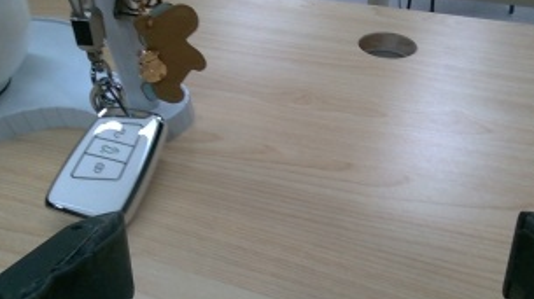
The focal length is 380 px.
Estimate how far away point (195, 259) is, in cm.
17.7
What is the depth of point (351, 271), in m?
0.17
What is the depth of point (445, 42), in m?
0.32
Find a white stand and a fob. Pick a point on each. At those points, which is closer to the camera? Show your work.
White stand: at (42, 102), depth ≈ 24.2 cm
Fob: at (102, 180), depth ≈ 18.2 cm
Compare the depths: 18.2 < 24.2
Answer: fob
